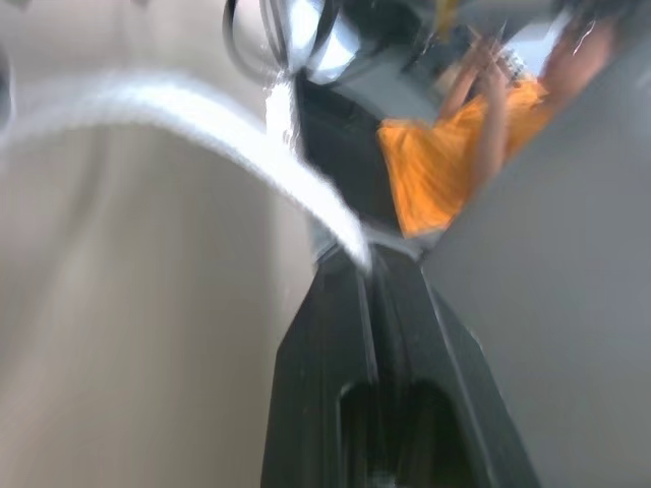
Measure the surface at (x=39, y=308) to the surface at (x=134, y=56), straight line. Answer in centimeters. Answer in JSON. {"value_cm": 16.7}
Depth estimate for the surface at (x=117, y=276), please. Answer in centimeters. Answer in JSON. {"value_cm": 15.0}
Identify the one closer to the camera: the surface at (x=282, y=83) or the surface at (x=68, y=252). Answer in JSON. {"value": "surface at (x=68, y=252)"}
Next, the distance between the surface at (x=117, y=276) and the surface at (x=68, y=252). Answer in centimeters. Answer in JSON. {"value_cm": 1.8}
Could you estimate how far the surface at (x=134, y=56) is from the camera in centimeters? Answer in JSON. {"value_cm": 23.1}
